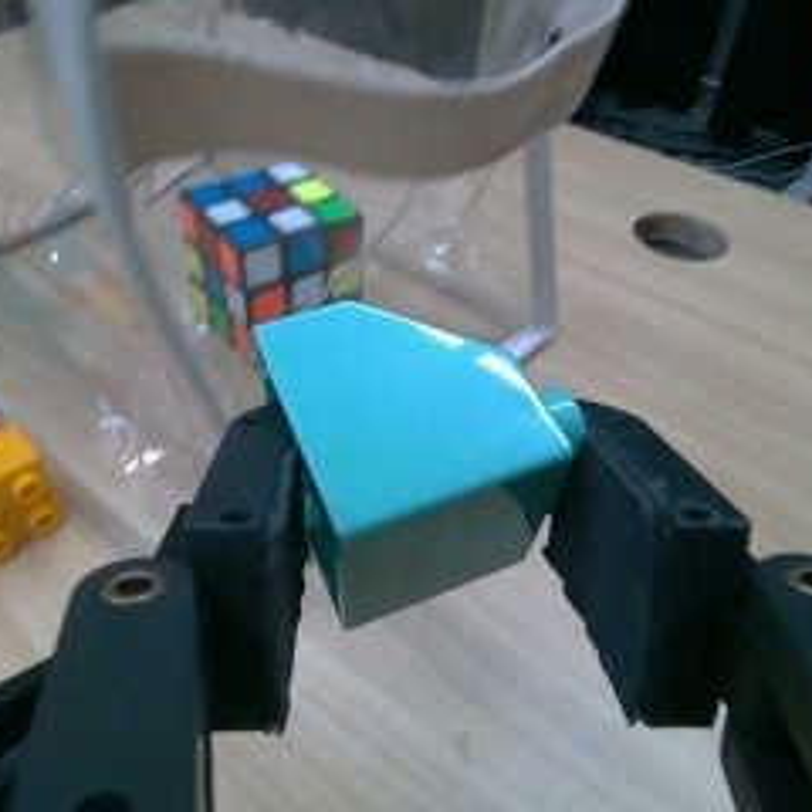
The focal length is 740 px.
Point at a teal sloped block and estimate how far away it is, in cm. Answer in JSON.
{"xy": [434, 444], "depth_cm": 8.8}
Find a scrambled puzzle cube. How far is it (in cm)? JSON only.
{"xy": [272, 228], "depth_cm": 27.8}
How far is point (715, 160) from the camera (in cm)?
187.9
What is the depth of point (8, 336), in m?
0.321
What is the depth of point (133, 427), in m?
0.283
